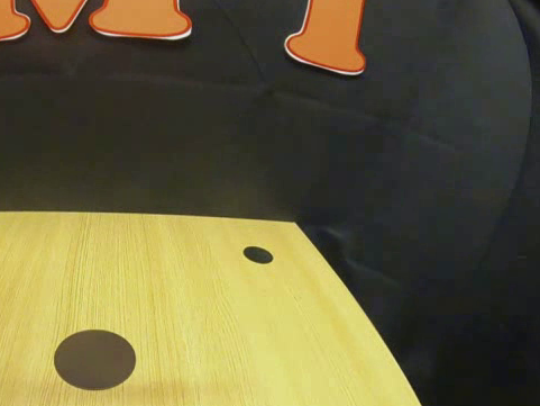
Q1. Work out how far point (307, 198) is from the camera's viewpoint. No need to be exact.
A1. 70 centimeters

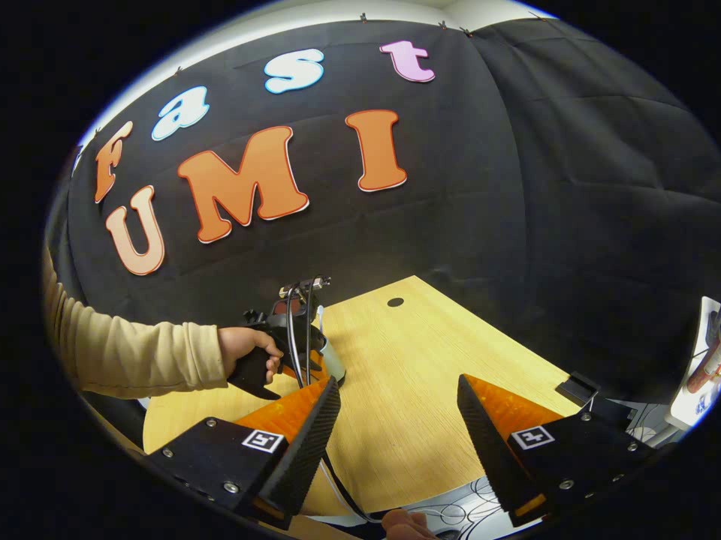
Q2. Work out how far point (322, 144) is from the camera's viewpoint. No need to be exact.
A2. 63 centimeters

